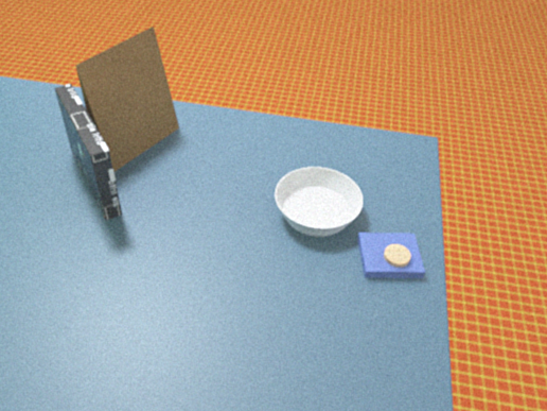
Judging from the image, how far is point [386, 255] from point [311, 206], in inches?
4.9 inches
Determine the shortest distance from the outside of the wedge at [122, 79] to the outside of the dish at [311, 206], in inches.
8.1 inches
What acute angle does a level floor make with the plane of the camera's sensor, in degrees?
45 degrees
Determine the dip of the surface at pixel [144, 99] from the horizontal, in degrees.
78 degrees
